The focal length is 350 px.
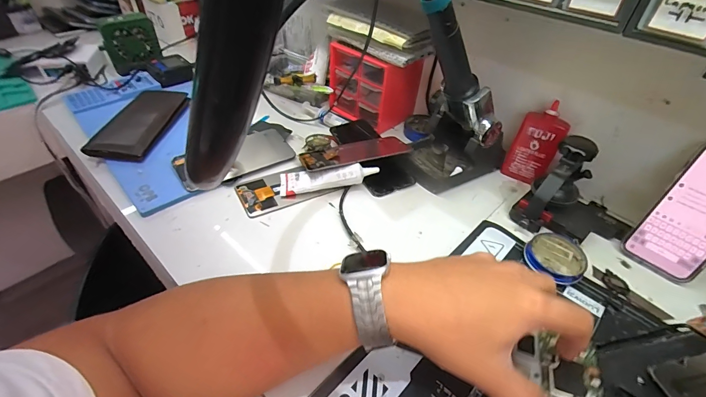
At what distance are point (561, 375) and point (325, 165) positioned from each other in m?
0.348

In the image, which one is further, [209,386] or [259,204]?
[259,204]

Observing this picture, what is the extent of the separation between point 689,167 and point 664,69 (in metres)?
0.113

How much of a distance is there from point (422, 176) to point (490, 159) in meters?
0.104

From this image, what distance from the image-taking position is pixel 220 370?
271 millimetres

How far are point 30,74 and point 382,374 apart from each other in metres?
0.929

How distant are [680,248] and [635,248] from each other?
40mm

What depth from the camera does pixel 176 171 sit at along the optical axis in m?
0.490

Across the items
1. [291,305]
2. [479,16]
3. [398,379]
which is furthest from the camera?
[479,16]

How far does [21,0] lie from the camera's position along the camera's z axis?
2.910ft

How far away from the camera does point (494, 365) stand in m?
0.251

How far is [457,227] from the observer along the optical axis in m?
0.468

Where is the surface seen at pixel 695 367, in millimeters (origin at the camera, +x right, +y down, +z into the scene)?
(309, 154, 326)

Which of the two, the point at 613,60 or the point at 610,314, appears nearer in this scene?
the point at 610,314

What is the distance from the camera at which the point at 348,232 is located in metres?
0.440

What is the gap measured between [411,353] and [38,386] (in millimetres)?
281

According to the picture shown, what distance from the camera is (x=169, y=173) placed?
1.577 ft

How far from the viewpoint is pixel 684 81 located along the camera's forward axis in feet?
1.289

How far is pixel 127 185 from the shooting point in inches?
19.08

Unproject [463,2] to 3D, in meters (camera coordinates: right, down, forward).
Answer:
(0.153, -0.274, 0.509)

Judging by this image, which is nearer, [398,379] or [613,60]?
[398,379]

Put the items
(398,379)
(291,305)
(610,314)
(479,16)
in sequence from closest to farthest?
(291,305)
(398,379)
(610,314)
(479,16)

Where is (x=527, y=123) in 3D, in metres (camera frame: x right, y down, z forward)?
(0.240, -0.103, 0.502)
